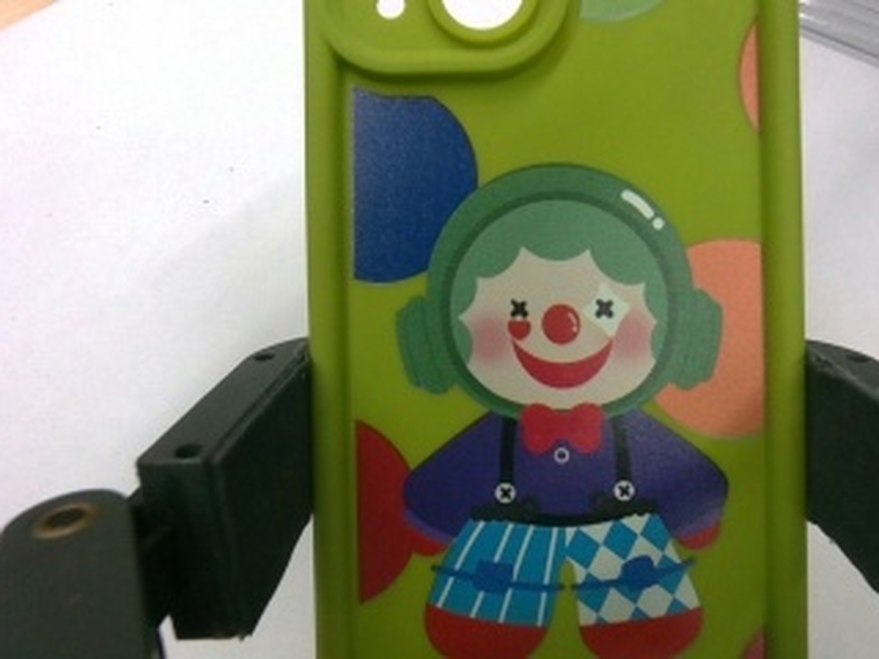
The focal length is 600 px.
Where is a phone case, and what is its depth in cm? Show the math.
Position in the image: (556, 234)
Endpoints: (312, 331), (801, 326)
Size in the image = sqrt((801 - 312)^2 + (331 - 326)^2) = 489 px
Actual size: about 6.8 cm
Depth = focal length * actual size / size in the image = 600 * 6.8 / 489 = 8.3 cm
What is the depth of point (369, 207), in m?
0.083
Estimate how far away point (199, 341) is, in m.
0.185
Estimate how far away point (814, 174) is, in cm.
21.0
